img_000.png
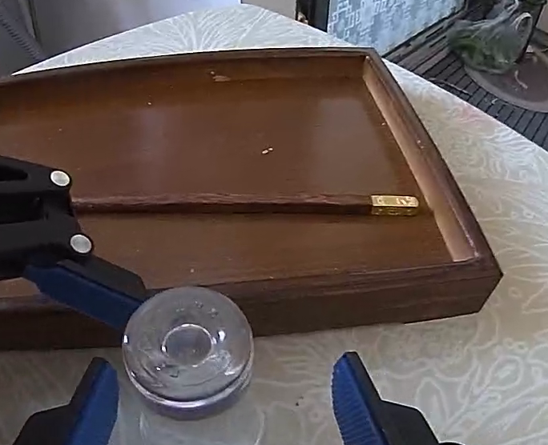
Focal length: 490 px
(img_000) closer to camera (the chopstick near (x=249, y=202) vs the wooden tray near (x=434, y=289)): The wooden tray.
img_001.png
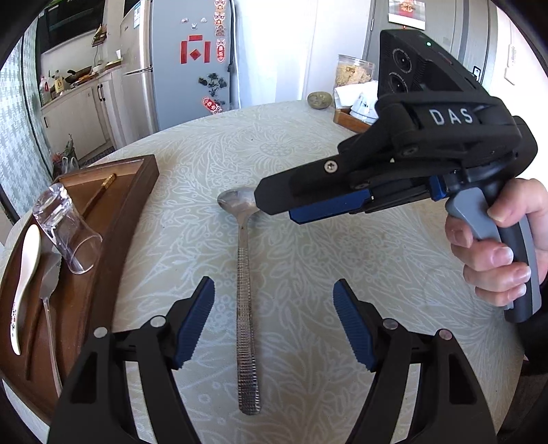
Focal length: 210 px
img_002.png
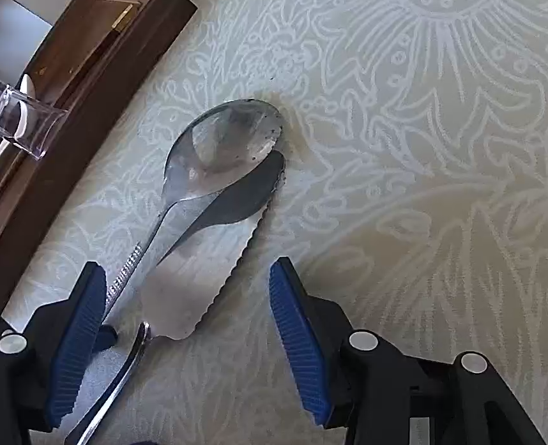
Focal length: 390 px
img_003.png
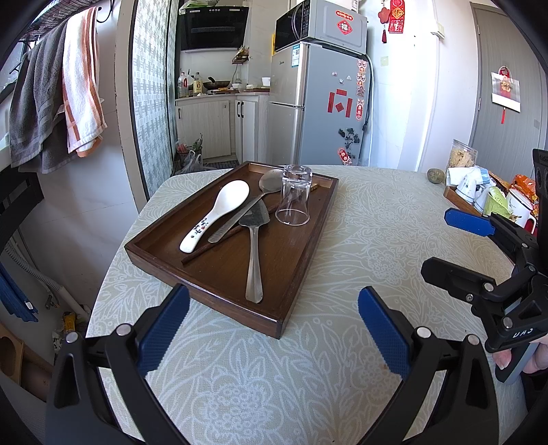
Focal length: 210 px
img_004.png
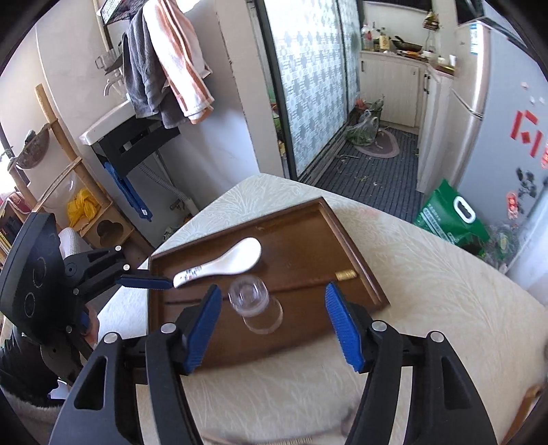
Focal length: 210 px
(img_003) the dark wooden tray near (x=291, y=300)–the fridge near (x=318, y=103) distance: 89 cm.
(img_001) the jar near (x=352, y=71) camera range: 37 cm.
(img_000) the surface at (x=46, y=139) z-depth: 25 cm.
